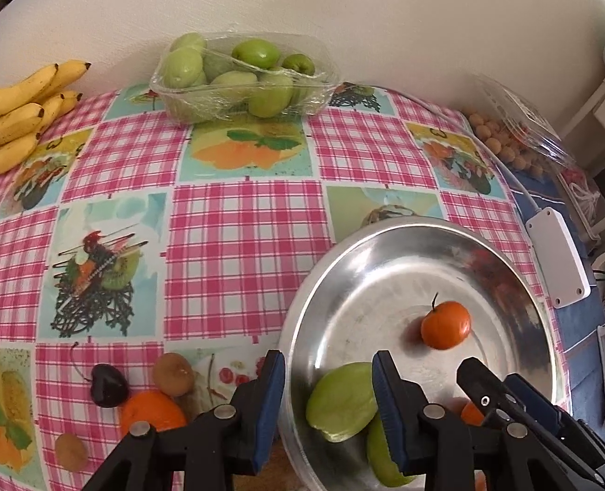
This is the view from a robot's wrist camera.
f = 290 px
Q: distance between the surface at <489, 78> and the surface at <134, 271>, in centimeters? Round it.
Roughly 51 centimeters.
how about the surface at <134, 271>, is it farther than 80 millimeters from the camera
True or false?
True
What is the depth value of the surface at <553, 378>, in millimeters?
Somewhere near 152 millimeters.
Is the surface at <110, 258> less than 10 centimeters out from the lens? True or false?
False
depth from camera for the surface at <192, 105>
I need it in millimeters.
Approximately 228 millimeters.
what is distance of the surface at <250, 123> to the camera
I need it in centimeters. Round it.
Looks like 27 centimeters.
